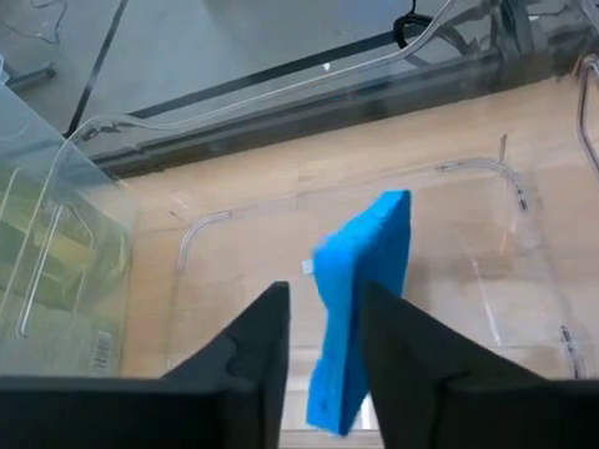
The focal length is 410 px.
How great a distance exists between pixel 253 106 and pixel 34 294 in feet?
0.638

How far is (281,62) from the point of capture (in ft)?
5.718

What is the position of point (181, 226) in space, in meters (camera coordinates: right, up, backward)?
(-0.093, -0.001, -0.313)

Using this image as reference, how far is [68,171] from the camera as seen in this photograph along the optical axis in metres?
0.269

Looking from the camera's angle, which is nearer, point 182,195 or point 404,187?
point 404,187

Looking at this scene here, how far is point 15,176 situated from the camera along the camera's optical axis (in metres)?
0.215

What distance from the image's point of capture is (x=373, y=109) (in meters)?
0.284

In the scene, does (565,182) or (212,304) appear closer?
(565,182)

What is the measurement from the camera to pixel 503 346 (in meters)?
0.197

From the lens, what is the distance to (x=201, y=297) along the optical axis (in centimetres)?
27.5

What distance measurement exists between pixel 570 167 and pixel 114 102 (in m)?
2.282

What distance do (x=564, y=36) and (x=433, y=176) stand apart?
10.4cm

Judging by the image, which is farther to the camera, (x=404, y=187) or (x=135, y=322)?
(x=135, y=322)

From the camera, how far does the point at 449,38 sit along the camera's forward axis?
0.261 meters

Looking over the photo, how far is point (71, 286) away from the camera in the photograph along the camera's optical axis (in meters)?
0.240

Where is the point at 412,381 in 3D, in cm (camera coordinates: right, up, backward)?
(1.9, -2.7, -6.9)

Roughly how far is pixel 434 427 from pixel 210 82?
1976 millimetres
